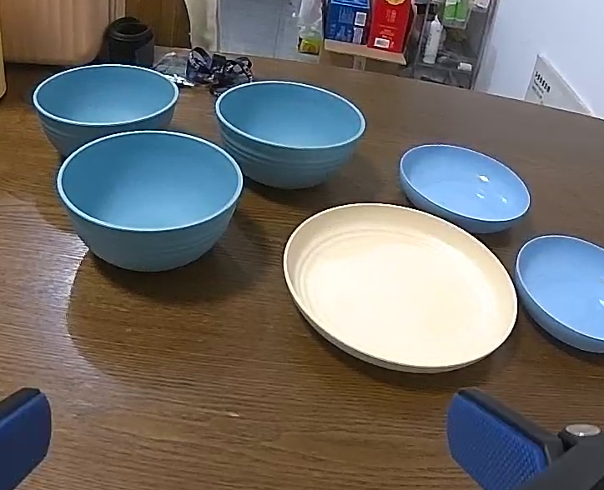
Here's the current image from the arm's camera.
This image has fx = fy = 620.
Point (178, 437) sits 15.0 inches from the camera.
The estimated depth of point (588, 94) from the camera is 56.5 inches.
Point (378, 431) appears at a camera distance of 16.1 inches.
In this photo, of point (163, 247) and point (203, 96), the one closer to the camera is point (163, 247).
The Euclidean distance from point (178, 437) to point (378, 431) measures 5.3 inches.
